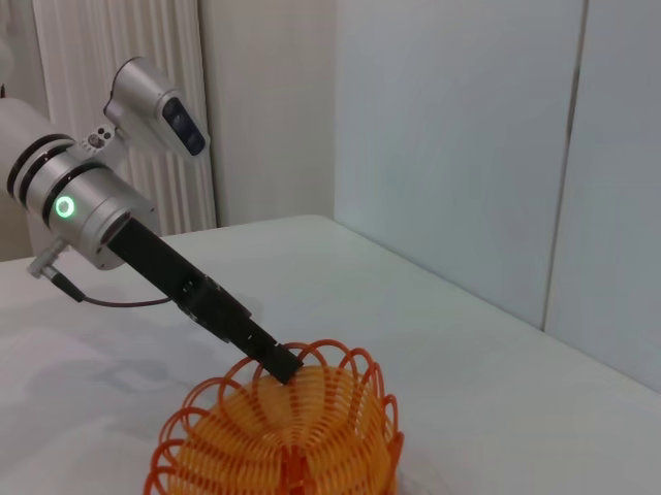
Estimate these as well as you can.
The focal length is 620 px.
<question>Going by depth from the camera, is the spot at pixel (325, 276) the nearer one relative to the spot at pixel (310, 68)?</question>
<answer>Yes</answer>
<question>Going by depth from the camera, is the spot at pixel (171, 317) the nearer one relative to the spot at pixel (640, 439)?</question>
<answer>No</answer>
<question>Going by depth from the camera, is the spot at pixel (431, 87) the nearer one relative to the spot at pixel (270, 58)?</question>
<answer>Yes</answer>
